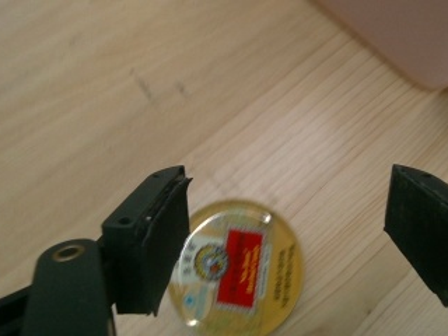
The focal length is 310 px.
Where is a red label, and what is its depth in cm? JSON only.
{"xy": [237, 293], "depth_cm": 14.7}
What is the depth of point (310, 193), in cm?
18.7
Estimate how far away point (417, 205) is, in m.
0.084
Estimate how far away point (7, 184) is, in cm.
19.9
